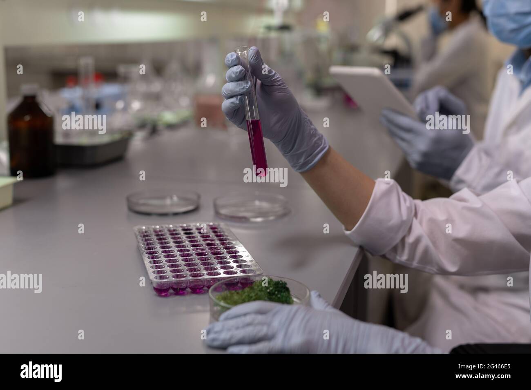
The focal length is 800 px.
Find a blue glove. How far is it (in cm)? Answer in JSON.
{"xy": [304, 331], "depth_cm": 70.0}
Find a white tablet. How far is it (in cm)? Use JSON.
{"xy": [371, 91], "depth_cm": 114.5}
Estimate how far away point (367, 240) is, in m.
0.895
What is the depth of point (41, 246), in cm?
88.2
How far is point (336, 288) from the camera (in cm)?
79.9
